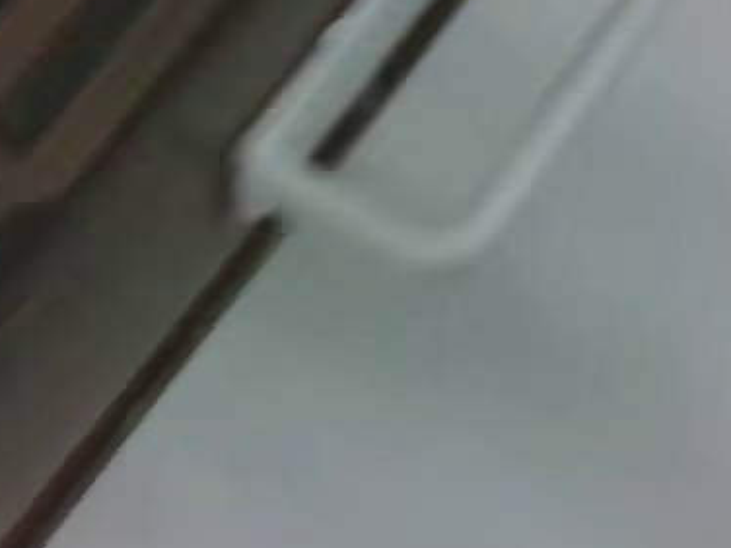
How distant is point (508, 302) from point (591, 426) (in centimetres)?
5.0

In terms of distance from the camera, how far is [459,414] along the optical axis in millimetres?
399

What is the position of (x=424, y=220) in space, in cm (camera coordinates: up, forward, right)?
(1.9, 42.5, 2.1)

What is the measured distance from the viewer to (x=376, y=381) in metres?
0.395

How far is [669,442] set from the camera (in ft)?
1.343

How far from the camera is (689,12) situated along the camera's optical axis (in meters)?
0.459

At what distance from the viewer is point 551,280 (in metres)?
0.421

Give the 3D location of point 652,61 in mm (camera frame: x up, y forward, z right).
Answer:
(79, 451, 105)

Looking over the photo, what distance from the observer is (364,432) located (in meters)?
0.389

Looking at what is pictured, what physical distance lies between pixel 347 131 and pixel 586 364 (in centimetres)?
11.7

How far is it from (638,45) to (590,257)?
0.085 metres

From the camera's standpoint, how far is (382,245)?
410 millimetres

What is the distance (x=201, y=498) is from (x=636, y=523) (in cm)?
14.3

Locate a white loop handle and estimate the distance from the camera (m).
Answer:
[498, 187], 0.428 m

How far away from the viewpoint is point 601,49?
1.465 ft
